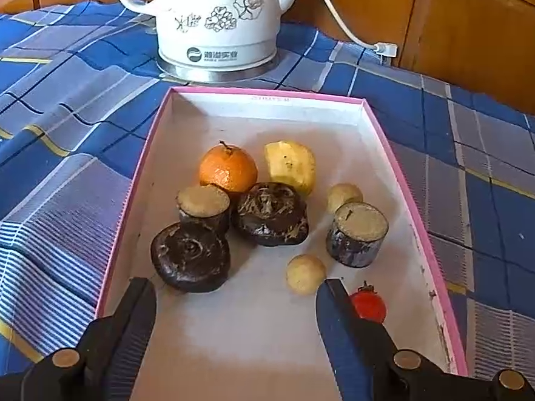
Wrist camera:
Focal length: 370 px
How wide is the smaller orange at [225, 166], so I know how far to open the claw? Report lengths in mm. The width across the smaller orange at [225, 166] works out to 40 mm.
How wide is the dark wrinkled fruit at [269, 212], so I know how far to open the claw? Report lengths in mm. The width across the dark wrinkled fruit at [269, 212] works out to 47 mm.
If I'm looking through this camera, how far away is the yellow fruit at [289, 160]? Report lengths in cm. The camera sees the yellow fruit at [289, 160] at a depth of 26.8 cm.
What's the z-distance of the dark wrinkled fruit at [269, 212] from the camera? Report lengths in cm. The distance from the camera to the dark wrinkled fruit at [269, 212] is 23.0 cm.
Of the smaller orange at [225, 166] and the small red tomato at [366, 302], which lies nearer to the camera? In the depth comparison of the smaller orange at [225, 166] and the small red tomato at [366, 302], the closer one is the small red tomato.
